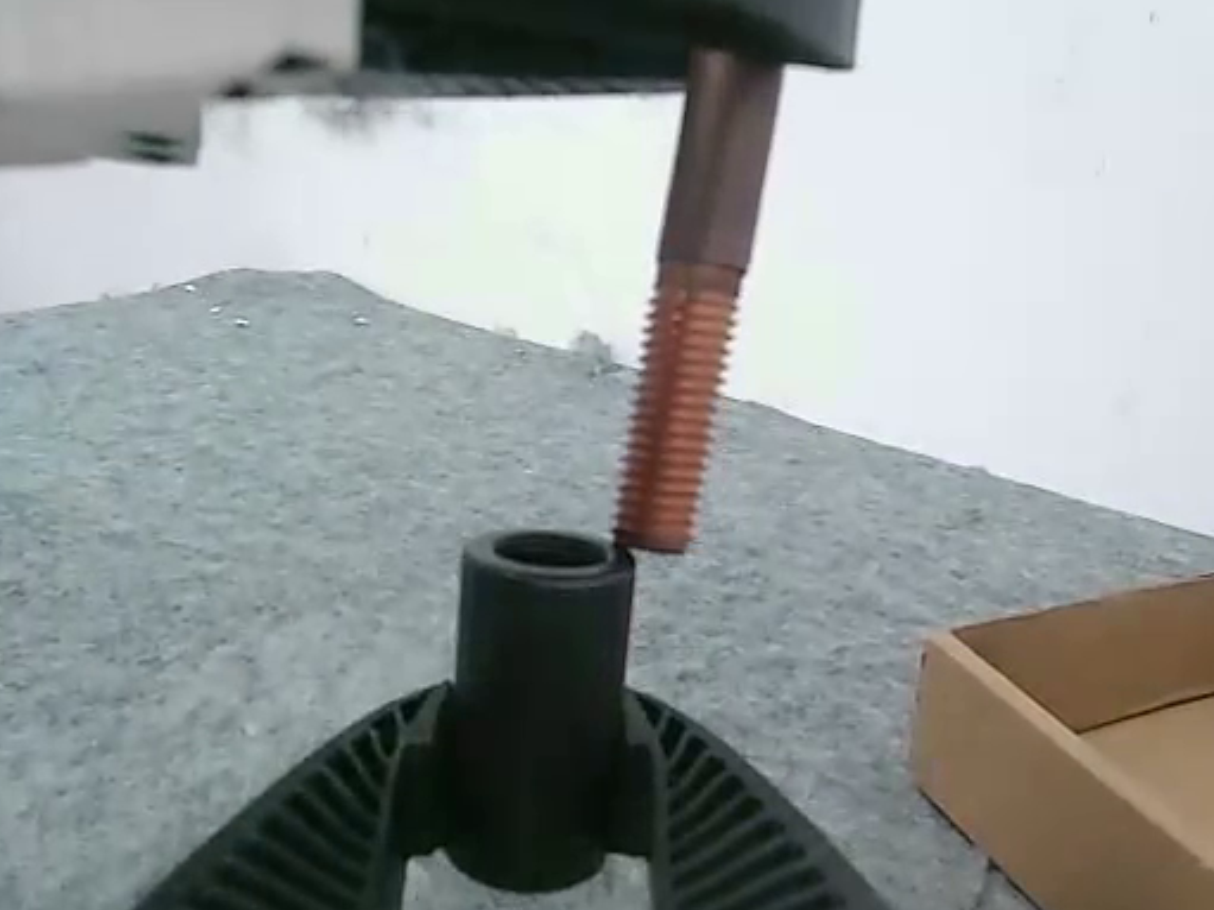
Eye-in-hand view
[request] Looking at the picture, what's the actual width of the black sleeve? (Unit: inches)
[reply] 0.8 inches
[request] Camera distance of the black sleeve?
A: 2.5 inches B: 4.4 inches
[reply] B
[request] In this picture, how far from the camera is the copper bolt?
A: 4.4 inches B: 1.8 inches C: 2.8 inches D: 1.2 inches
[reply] A
